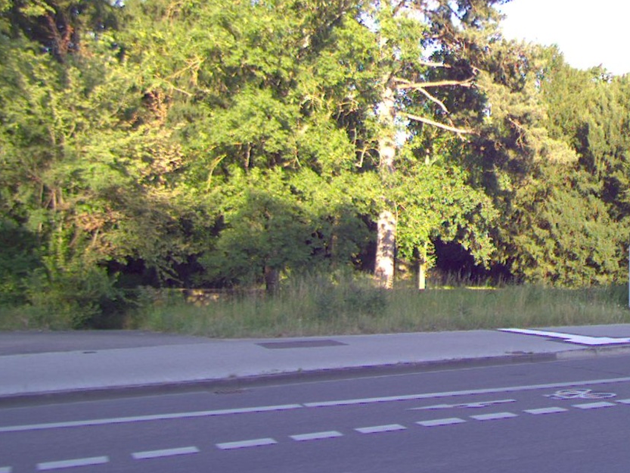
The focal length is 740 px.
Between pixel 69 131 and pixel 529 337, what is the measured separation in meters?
17.0

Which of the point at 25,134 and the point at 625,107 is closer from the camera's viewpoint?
the point at 25,134

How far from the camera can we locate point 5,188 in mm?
23138

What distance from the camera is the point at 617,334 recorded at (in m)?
14.3

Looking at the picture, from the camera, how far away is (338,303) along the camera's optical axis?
1847 centimetres

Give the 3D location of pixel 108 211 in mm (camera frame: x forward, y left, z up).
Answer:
(21341, 5413, 619)

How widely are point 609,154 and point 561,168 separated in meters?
4.37

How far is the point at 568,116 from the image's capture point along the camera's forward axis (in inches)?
2200

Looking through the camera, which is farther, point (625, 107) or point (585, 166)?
point (585, 166)

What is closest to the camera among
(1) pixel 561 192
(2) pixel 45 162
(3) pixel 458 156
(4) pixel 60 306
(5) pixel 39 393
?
(5) pixel 39 393

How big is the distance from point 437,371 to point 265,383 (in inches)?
104

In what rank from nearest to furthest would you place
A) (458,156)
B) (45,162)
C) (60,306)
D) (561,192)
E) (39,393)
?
1. (39,393)
2. (45,162)
3. (60,306)
4. (458,156)
5. (561,192)

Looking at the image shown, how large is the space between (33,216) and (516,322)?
1349 cm

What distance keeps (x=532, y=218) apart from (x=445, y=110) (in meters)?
16.0

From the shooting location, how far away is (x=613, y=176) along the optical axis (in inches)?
2036

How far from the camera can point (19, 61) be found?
21.7 m

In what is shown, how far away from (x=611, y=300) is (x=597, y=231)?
103 feet

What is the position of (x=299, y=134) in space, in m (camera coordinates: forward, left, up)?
(26.50, 0.43, 3.39)

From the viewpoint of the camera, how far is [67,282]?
74.7 feet

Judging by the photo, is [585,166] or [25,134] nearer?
[25,134]

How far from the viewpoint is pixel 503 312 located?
18.6 metres

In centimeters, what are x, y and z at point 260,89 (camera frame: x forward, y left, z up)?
(2515, 166, 459)

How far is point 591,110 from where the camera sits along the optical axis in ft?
176
